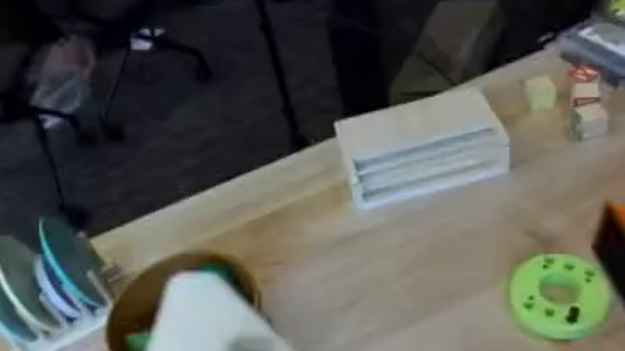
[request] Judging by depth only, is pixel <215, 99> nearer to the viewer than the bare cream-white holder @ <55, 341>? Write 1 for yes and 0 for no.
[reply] 0
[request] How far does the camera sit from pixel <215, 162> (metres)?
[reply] 2.333 metres
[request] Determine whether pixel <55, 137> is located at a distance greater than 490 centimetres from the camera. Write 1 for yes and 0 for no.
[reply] 0
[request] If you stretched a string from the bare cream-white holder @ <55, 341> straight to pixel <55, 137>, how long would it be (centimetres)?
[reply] 219.7 centimetres
